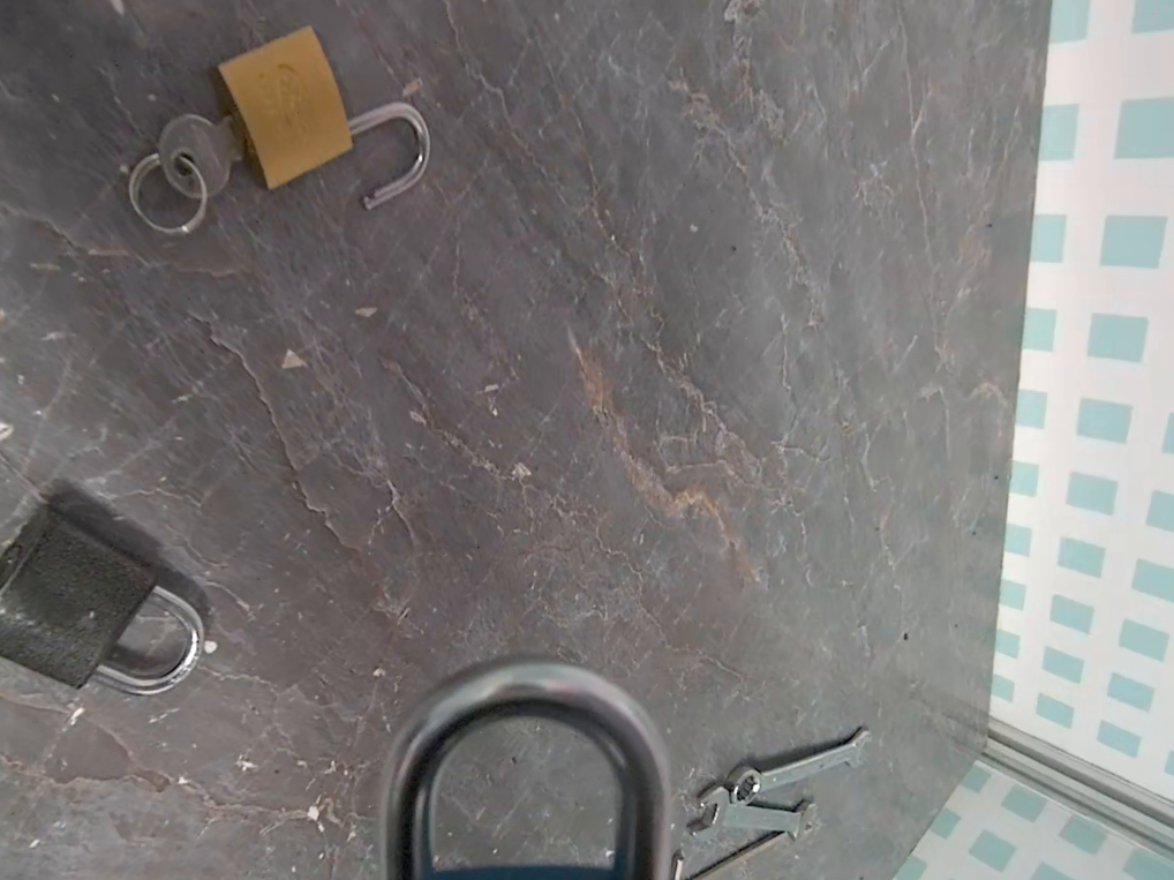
- The shackle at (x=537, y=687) doesn't move. Which way, right or left, does the brass-yellow padlock at (x=284, y=97) need to travel in the image to reach it?
- right
- To reach the shackle, does the pebbled black padlock at (x=61, y=596) need to go left or right, judging by the image?
- right
- is the brass-yellow padlock at (x=284, y=97) down or up from the shackle in the photo? one word answer
- up
- Check this for me: is the brass-yellow padlock at (x=284, y=97) narrower than 51 millimeters? Reply YES or NO.
- YES
- As the frame is displayed, does the pebbled black padlock at (x=61, y=596) sit down or up from the brass-yellow padlock at (x=284, y=97)?
- down
- Looking at the pebbled black padlock at (x=61, y=596), would the shackle have to come closer to the camera or go farther from it to end up there?
- farther
